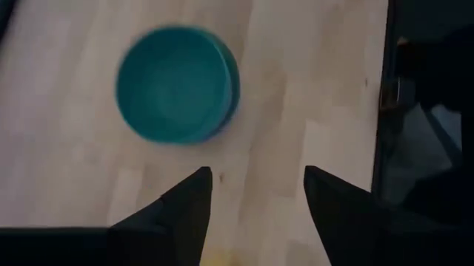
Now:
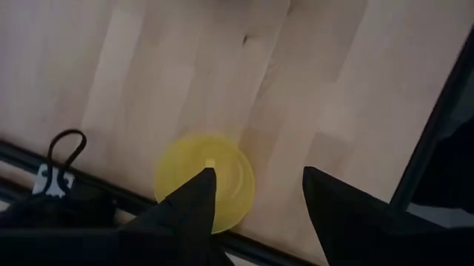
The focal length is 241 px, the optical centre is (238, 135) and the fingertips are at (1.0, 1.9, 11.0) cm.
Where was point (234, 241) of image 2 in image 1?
out of view
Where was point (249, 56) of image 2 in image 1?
[227, 190]
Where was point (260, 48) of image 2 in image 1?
[234, 182]
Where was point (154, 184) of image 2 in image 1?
out of view
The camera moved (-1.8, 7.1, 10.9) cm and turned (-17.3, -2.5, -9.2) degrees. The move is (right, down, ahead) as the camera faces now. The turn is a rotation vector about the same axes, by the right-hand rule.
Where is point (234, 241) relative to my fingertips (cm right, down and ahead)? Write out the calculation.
Match in image 1: out of view, so can't triangulate
Depth by eye: about 31.3 cm
Right of the camera: about -0.6 cm
Down from the camera: about 13.9 cm
From the fingertips = (right, down, depth) - fingertips = (-0.6, 13.9, 31.3) - (1.0, 1.9, 11.0) = (-1.6, 12.0, 20.3) cm
Would closing now pinch that exact spot? no
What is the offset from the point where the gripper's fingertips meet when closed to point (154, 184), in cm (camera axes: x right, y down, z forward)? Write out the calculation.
Match in image 1: out of view, so can't triangulate
Depth by eye: about 32.5 cm
Right of the camera: about -11.5 cm
Down from the camera: about 6.7 cm
From the fingertips = (right, down, depth) - fingertips = (-11.5, 6.7, 32.5) - (1.0, 1.9, 11.0) = (-12.5, 4.8, 21.5) cm
Would closing now pinch that exact spot? no
